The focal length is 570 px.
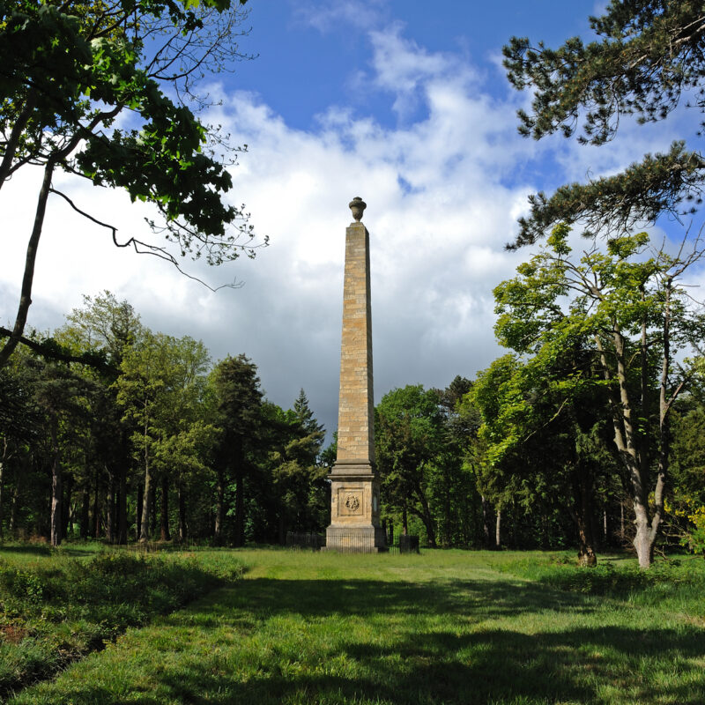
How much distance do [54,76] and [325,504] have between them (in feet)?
131

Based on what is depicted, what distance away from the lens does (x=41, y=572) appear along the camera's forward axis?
8945 millimetres

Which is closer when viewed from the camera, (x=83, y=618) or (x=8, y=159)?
(x=8, y=159)

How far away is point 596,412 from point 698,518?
5013 mm

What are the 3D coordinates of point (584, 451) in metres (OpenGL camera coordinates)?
(8.25, -3.52, -20.38)

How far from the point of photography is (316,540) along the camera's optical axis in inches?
1097

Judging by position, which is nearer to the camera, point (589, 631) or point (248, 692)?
point (248, 692)

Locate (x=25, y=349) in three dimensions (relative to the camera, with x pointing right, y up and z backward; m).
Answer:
(-15.15, 0.14, -26.55)

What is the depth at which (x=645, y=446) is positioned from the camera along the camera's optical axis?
51.2ft

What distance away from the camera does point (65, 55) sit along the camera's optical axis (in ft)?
15.4

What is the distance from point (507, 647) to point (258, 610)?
3847mm

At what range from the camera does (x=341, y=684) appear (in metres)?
4.70

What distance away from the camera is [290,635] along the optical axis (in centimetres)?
654

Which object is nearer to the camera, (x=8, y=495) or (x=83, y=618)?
(x=83, y=618)

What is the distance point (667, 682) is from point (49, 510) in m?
44.3

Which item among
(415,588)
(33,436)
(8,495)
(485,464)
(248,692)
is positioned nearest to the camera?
(248,692)

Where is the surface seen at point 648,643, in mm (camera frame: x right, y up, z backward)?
(3110, -3064, -6035)

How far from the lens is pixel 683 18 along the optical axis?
8.16 meters

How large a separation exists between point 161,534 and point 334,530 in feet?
58.5

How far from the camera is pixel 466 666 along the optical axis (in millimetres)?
5230

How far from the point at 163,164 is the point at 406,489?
125 ft

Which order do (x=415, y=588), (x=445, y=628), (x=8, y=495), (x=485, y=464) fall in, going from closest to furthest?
1. (x=445, y=628)
2. (x=415, y=588)
3. (x=485, y=464)
4. (x=8, y=495)

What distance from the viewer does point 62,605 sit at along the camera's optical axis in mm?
7285
